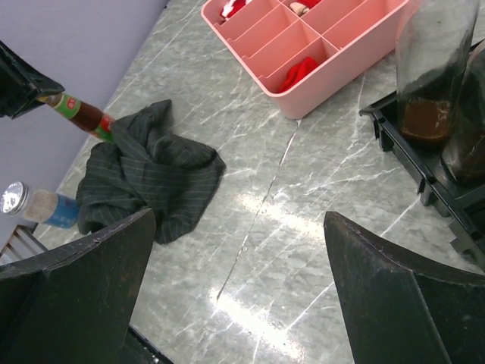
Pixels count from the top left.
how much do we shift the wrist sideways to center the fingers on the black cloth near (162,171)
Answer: Maybe 129 mm left.
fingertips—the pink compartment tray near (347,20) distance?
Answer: Looks like 421 mm.
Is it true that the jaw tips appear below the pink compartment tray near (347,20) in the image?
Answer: Yes.
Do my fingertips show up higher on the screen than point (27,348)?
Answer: Yes.
